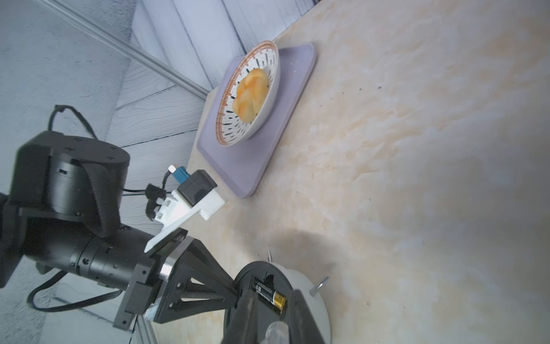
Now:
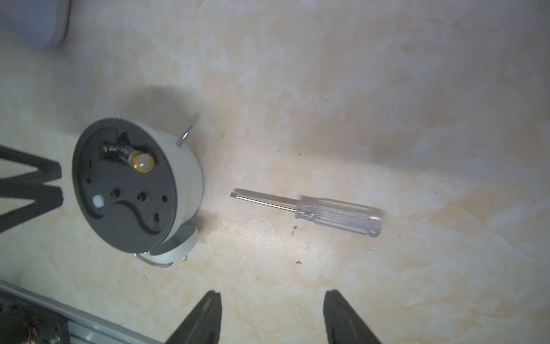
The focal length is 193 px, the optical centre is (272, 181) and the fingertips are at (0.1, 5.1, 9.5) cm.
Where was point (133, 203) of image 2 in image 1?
out of view
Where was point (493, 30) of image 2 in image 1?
out of view
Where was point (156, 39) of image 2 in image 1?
[313, 199]
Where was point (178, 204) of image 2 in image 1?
out of view
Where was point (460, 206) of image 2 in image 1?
out of view
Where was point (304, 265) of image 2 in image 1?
out of view
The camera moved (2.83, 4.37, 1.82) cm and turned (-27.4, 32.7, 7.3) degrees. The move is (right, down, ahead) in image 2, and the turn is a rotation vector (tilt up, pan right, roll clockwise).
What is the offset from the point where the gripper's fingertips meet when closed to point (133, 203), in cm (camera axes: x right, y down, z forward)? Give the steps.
In image 1: out of view, so can't triangulate
Estimated depth ≈ 17.7 cm
Right of the camera ≈ -12.8 cm
Down from the camera ≈ 1.8 cm
Offset = (right, down, depth) - fingertips = (-12.8, 1.8, 17.7) - (0.1, 5.1, 9.5) = (-12.9, -3.3, 8.2) cm
Between the fingers? no
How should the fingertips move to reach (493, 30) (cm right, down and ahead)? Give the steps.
In image 1: out of view, so can't triangulate
Estimated depth ≈ 13.1 cm
Right of the camera ≈ 15.0 cm
Down from the camera ≈ -9.6 cm
Offset = (right, down, depth) - fingertips = (15.0, -9.6, 13.1) - (0.1, 5.1, 9.5) = (14.9, -14.7, 3.6) cm
Between the fingers? no
